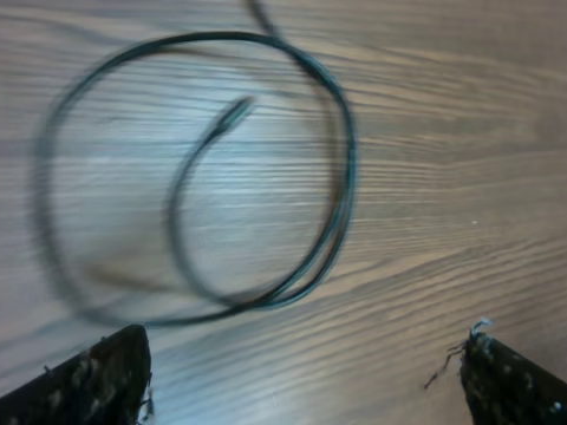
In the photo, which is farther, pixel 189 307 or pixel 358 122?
pixel 358 122

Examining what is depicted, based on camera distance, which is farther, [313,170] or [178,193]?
[313,170]

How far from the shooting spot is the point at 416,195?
300 millimetres

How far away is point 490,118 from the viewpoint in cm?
32.2

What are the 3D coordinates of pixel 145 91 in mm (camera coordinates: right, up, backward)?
(-84, 74, -242)

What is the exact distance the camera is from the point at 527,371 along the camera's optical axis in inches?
2.68

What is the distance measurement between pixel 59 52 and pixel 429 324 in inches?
12.48

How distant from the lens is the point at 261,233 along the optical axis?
26.4 centimetres

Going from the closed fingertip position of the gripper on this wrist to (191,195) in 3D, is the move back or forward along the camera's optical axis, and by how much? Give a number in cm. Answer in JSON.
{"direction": "forward", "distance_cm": 15.5}

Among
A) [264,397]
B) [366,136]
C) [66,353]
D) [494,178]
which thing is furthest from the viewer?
[494,178]

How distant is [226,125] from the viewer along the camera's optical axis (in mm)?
256

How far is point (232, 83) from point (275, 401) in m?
0.220

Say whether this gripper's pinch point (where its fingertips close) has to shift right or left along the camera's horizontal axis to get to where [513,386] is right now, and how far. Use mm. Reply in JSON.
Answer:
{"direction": "right", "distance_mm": 38}

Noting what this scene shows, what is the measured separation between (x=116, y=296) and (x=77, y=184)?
0.070 meters

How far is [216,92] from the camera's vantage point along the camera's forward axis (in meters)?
0.254

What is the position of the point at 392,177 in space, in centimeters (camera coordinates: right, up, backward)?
(8.5, 2.7, -29.3)

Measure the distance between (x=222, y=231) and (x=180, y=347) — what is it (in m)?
0.078

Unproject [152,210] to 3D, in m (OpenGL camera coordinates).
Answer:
(-0.080, 0.001, -0.243)

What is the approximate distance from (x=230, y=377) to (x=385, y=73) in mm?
247

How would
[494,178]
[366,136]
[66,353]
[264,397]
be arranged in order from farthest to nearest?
[494,178] → [366,136] → [264,397] → [66,353]

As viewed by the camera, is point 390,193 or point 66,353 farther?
point 390,193

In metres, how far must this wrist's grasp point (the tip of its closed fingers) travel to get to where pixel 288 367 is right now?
0.191

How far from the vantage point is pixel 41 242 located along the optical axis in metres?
0.227

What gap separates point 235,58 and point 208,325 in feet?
0.580

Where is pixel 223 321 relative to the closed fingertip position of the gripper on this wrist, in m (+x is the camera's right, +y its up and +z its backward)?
(-0.045, -0.038, -0.162)

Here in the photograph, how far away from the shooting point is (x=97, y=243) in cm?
23.5

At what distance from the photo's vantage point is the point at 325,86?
27.6cm
